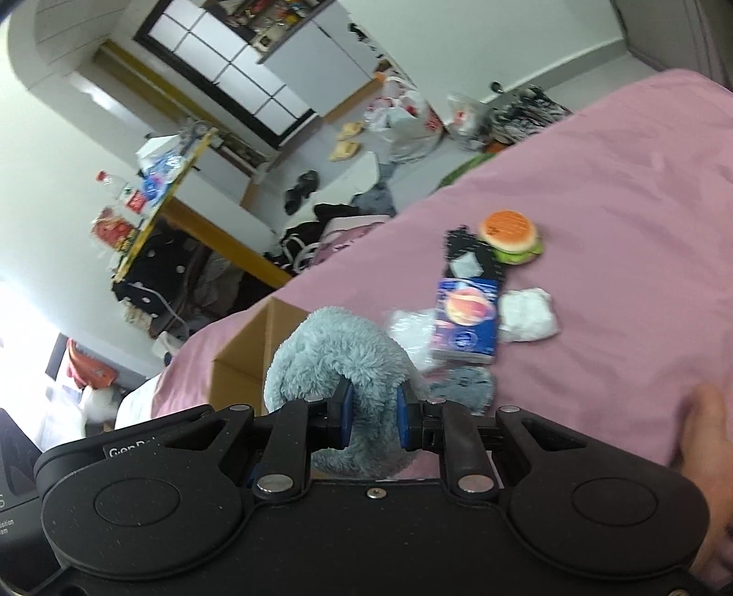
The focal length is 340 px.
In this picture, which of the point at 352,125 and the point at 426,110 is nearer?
the point at 426,110

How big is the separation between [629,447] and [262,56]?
261.6cm

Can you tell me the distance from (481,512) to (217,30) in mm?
3206

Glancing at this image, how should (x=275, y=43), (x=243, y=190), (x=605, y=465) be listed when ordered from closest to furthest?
(x=605, y=465), (x=275, y=43), (x=243, y=190)

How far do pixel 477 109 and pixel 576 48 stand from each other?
537mm

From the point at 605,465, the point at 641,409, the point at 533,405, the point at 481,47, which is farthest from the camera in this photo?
the point at 481,47

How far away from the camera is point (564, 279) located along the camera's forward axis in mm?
250

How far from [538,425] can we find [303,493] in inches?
2.42

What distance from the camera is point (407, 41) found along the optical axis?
96.1 centimetres

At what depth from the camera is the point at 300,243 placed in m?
1.320

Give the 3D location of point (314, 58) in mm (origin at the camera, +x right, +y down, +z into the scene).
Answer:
(-427, -1666, 1869)

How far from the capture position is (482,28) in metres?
0.877

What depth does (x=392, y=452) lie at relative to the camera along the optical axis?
131mm

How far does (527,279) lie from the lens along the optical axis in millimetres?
275

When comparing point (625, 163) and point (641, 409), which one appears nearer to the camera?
point (641, 409)

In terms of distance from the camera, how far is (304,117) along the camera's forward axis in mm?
2695

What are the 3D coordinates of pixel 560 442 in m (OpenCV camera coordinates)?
(0.046, 0.035, 0.072)

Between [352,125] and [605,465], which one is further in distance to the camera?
[352,125]

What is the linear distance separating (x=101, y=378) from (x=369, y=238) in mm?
2285

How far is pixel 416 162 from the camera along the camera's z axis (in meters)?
1.314

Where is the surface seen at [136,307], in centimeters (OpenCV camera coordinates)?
(-114.7, 2.3, 133.9)

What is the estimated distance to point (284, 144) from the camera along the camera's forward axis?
9.438 ft

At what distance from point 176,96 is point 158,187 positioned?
2527mm
